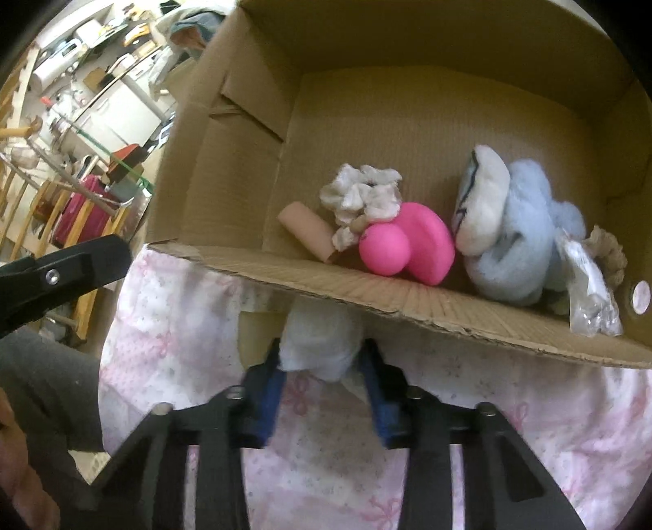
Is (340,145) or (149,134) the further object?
(149,134)

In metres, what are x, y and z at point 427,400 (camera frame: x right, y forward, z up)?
(0.035, 0.074, -0.041)

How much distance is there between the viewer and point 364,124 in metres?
0.160

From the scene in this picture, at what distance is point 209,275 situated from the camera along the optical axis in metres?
0.179

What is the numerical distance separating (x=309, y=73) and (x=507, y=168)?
187 millimetres

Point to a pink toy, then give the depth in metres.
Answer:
[407, 244], 0.123 metres

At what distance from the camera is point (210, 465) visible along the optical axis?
4.7 centimetres

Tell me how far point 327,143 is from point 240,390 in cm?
17.5

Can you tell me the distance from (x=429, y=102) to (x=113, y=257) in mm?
215

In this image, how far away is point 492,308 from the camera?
93mm

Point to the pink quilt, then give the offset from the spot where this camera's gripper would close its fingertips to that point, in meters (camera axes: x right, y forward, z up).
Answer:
(183, 294), offset (-0.116, 0.053, 0.027)

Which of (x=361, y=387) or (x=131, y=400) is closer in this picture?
(x=361, y=387)

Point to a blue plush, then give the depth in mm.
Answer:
(521, 236), 86 mm

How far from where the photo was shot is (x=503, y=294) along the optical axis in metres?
0.104

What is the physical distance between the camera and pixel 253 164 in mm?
160

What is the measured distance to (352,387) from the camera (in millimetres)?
123

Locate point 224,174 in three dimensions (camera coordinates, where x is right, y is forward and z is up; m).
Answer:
(-0.062, 0.139, 0.068)

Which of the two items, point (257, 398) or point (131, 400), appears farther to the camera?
point (131, 400)

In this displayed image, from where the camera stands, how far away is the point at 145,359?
174 millimetres

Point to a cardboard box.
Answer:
(407,297)

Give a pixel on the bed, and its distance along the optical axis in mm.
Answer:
(183, 318), 175 mm

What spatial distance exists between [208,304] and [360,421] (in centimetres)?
13.1
